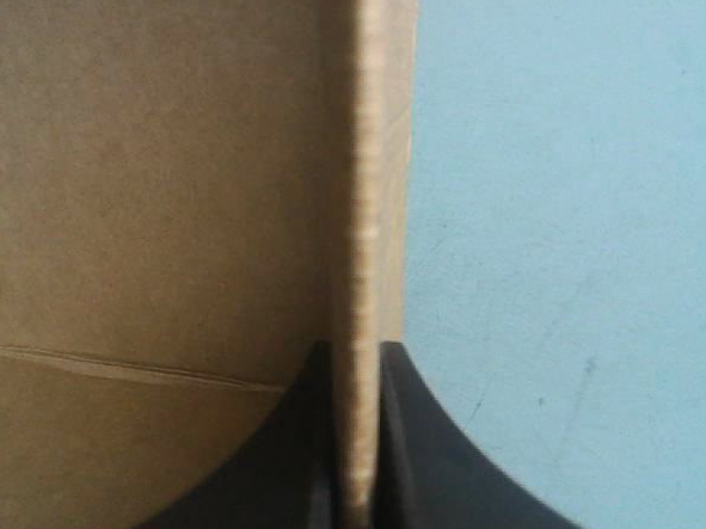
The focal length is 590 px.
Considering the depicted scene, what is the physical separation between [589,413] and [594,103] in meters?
0.201

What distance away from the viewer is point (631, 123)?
0.396 m

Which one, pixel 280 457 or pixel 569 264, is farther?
pixel 569 264

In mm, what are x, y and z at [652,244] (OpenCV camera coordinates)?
(192, -13, 383)

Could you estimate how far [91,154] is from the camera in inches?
6.86

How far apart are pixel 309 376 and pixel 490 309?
0.276 meters

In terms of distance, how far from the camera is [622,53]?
404mm

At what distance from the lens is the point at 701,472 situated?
36.2 centimetres

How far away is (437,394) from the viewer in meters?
0.351

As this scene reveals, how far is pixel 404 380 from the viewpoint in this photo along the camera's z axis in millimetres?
106

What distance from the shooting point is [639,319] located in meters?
0.373

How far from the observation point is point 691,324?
37.7 cm

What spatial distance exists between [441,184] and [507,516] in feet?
1.046

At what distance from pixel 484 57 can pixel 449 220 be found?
116 millimetres

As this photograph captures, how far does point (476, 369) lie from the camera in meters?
0.356

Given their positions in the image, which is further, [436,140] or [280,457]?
[436,140]

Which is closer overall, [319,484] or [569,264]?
[319,484]

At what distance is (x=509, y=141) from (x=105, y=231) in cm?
27.7

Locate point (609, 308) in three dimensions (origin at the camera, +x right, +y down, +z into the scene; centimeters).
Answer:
(15.9, 2.7, 37.2)

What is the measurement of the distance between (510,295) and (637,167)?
125mm

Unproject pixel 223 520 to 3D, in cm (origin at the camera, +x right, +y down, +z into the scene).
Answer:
(-1.4, 2.7, 6.4)
